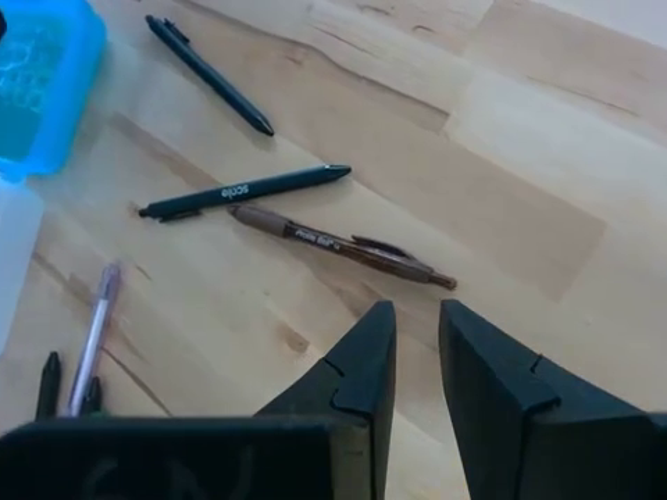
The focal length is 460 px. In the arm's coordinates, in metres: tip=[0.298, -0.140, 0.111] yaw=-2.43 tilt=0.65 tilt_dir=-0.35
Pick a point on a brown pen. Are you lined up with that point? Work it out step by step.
Brown pen: pixel (377, 254)
Where the gripper would land if lowered vertically: (491, 333)
Error right in the picture ≈ -0.056 m
Error up in the picture ≈ 0.041 m
Picture right, in the arm's axes = (cos(yaw), sin(yaw)) = (cos(-2.43), sin(-2.43)) = (-0.757, -0.653)
Picture up, in the arm's axes = (-sin(yaw), cos(yaw)) = (0.653, -0.757)
Move = error right * picture right + error up * picture up = -0.056 * (-0.757, -0.653) + 0.041 * (0.653, -0.757) = (0.069, 0.006) m
New position = tip + move = (0.298, -0.140) + (0.069, 0.006) = (0.367, -0.134) m
Length of the move = sqrt(0.069^2 + 0.006^2) = 0.069 m
Lined up (within 0.02 m)? 0.069 >= 0.02, so no
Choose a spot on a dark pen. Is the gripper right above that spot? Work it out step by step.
Dark pen: pixel (182, 207)
Where the gripper would land if lowered vertically: (491, 333)
Error right in the picture ≈ -0.184 m
Error up in the picture ≈ 0.076 m
Picture right, in the arm's axes = (cos(yaw), sin(yaw)) = (cos(-2.43), sin(-2.43)) = (-0.757, -0.653)
Picture up, in the arm's axes = (-sin(yaw), cos(yaw)) = (0.653, -0.757)
Move = error right * picture right + error up * picture up = -0.184 * (-0.757, -0.653) + 0.076 * (0.653, -0.757) = (0.189, 0.063) m
New position = tip + move = (0.298, -0.140) + (0.189, 0.063) = (0.487, -0.077) m
Length of the move = sqrt(0.189^2 + 0.063^2) = 0.199 m
Lined up (within 0.02 m)? 0.199 >= 0.02, so no
